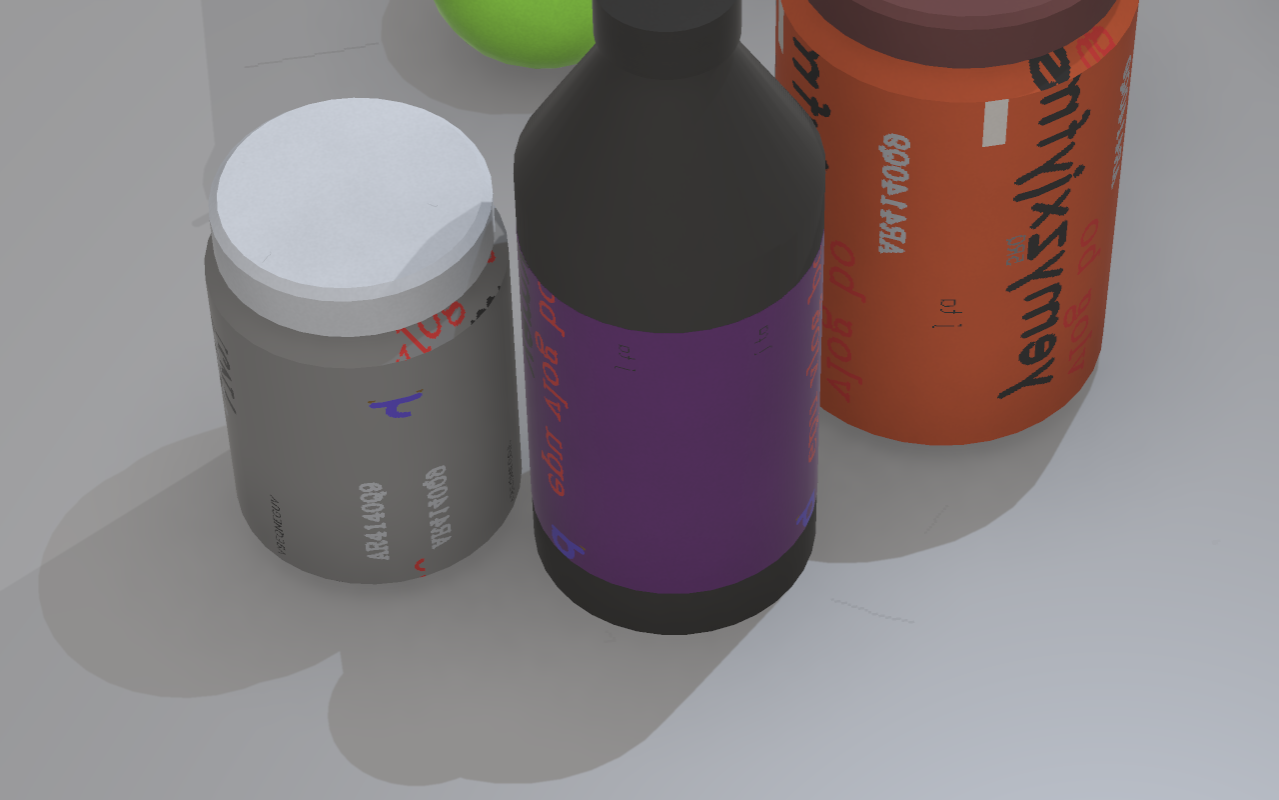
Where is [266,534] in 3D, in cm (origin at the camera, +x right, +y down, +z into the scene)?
(-8.5, 3.1, 88.8)

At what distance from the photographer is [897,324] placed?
88.1 cm

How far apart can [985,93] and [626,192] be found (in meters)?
0.09

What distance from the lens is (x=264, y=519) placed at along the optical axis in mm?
884

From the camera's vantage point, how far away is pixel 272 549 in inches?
35.05

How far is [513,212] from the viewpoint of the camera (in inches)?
38.18

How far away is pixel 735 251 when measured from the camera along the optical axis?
79.3 centimetres

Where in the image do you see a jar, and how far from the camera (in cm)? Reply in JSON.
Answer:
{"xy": [365, 340], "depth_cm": 82.9}

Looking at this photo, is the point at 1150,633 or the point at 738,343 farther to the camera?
the point at 1150,633

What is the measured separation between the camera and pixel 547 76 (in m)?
1.00

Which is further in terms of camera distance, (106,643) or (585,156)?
(106,643)

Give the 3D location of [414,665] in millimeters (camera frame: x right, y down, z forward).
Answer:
(-51, 60, 877)

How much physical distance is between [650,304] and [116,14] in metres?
0.27

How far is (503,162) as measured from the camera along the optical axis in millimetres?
982

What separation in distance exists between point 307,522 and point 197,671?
4.2 centimetres

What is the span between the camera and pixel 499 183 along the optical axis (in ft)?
3.20

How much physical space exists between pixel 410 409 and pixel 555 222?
6.7cm
